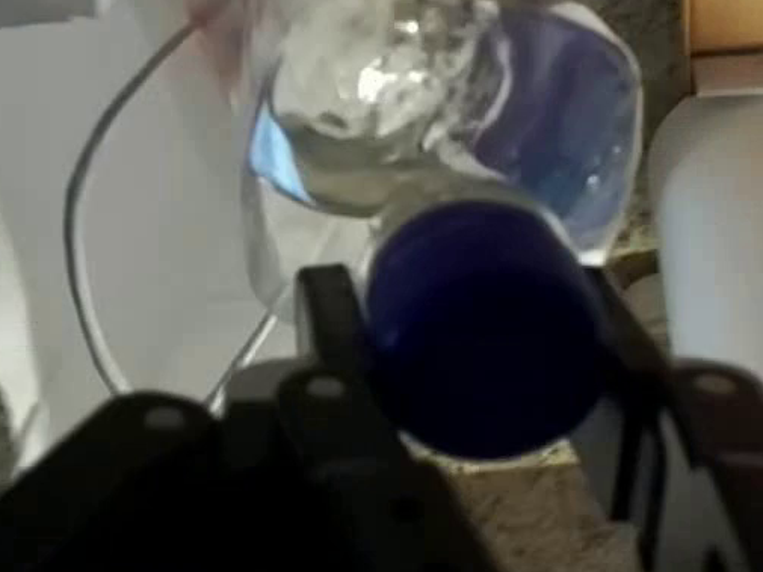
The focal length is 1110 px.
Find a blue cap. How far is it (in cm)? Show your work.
Pixel: (484, 329)
Endpoints: (458, 202), (510, 459)
Span in pixels = √((510 − 458)² + (459 − 202)²) = 262 px
True span ≈ 3.5 cm
Distance from the camera = focal length × true span / span in pixels = 1110 × 3.5 / 262 = 14.8 cm
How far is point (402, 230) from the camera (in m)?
0.155
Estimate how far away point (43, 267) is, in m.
0.322
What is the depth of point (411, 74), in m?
0.187
